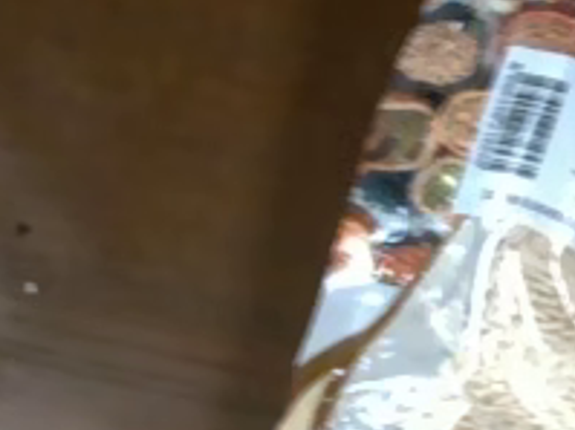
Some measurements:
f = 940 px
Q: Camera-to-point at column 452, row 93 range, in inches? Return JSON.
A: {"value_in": 7.4}
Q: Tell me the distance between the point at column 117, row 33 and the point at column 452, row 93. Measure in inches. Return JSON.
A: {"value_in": 3.6}
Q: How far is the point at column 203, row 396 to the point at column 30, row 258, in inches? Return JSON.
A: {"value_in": 2.3}
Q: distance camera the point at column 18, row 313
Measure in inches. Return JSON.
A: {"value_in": 10.7}
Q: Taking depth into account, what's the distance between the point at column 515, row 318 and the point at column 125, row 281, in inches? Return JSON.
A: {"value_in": 4.1}
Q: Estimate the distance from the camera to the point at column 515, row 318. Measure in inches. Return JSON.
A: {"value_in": 8.4}
